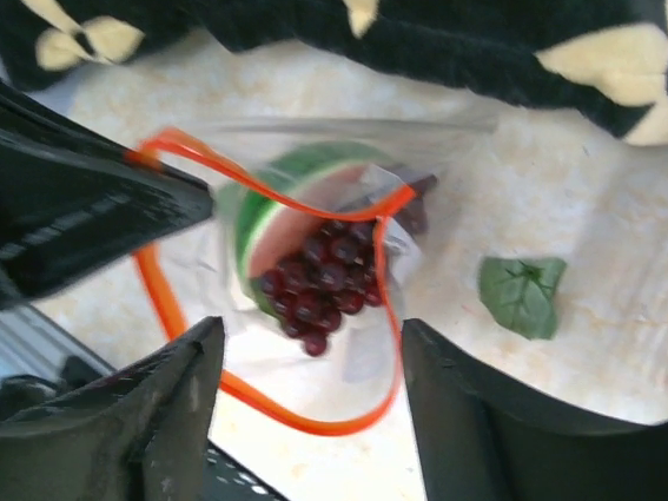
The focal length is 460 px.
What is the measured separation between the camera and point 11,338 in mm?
599

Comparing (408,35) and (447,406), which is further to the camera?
(408,35)

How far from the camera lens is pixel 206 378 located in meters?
0.125

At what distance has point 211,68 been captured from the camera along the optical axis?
1.600ft

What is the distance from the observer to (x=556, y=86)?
0.283 m

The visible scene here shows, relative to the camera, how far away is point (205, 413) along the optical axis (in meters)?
0.123

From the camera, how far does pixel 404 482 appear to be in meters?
0.365

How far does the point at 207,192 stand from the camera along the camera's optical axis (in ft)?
0.611

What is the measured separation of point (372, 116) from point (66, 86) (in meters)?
0.422

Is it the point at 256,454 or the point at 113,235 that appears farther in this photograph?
the point at 256,454

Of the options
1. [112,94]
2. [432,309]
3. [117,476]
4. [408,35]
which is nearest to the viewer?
[117,476]

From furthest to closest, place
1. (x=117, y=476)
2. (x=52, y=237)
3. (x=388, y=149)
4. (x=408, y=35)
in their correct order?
1. (x=388, y=149)
2. (x=408, y=35)
3. (x=52, y=237)
4. (x=117, y=476)

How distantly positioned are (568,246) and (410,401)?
0.245m

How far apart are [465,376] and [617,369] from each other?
277mm

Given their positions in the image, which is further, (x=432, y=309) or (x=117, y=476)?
(x=432, y=309)

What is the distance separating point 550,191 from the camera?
339mm

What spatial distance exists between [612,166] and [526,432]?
32.0 cm

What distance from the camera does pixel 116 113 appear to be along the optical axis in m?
0.548

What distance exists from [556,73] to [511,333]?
7.00 inches

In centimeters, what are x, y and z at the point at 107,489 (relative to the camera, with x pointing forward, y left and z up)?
(6.6, 3.3, -3.5)

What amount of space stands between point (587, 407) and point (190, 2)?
436 mm

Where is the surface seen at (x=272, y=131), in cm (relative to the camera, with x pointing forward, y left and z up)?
(44.8, 5.9, 11.5)

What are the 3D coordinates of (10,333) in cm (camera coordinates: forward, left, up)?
(60.1, 43.5, -11.1)
